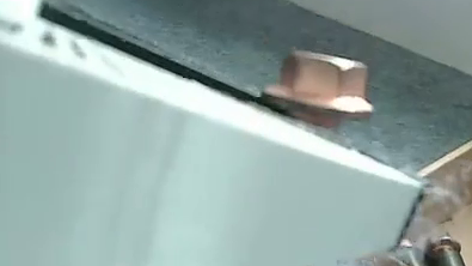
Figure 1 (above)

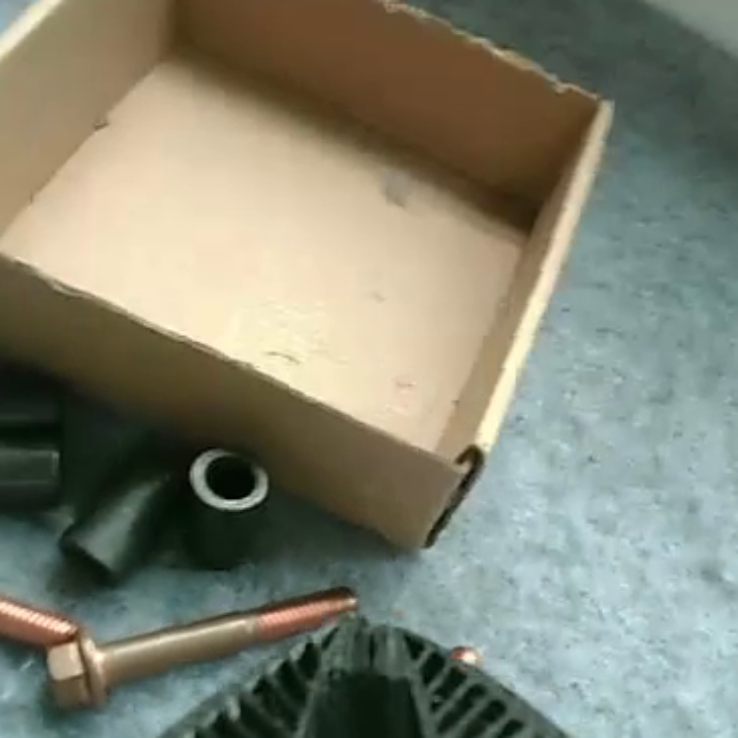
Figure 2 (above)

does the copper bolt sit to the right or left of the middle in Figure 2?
Left.

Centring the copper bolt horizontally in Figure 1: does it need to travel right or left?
Left.

